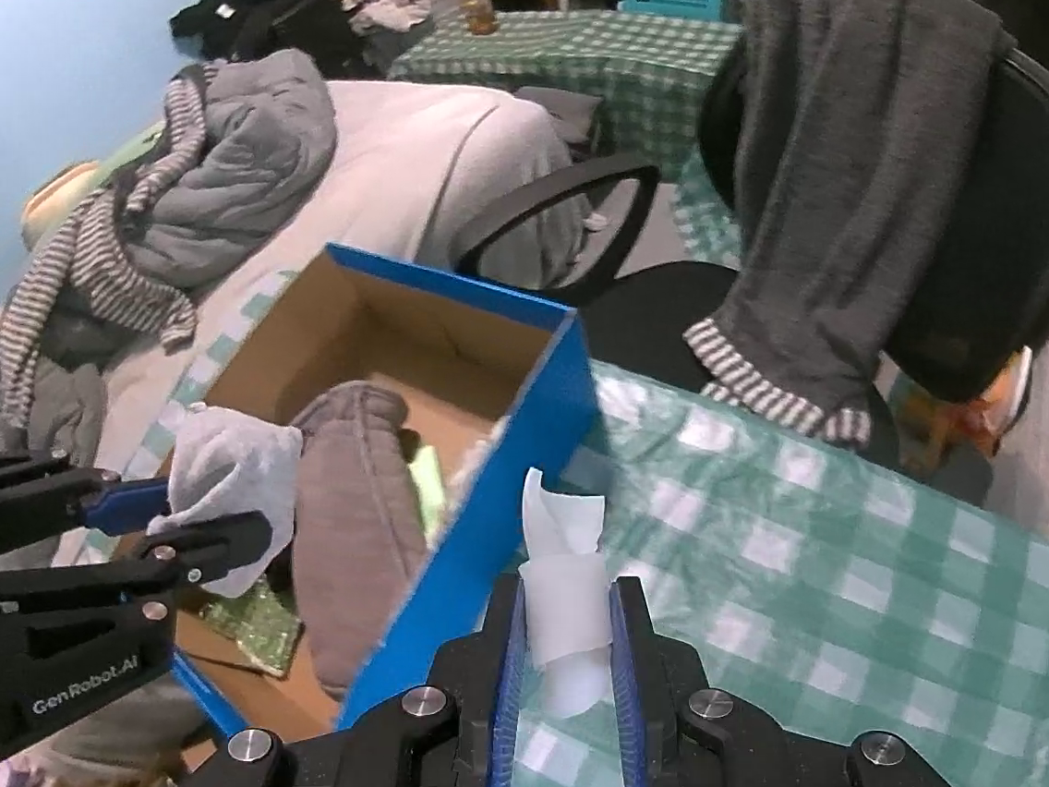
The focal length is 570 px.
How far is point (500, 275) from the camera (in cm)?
122.8
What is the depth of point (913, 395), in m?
0.799
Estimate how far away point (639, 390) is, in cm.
41.3
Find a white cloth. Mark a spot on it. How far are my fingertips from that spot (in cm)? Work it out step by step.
Where the fingertips would meet: at (570, 609), depth ~ 12.9 cm
White cloth: at (561, 593), depth ~ 11.5 cm
Forward = object depth - fingertip depth = 11.5 - 12.9 = -1.4 cm
Right of the fingertips ~ -0.2 cm
Down from the fingertips ~ -0.8 cm
Distance = sqrt(forward**2 + right**2 + down**2) = sqrt((-1.4)**2 + (-0.2)**2 + (-0.8)**2) = 1.6 cm
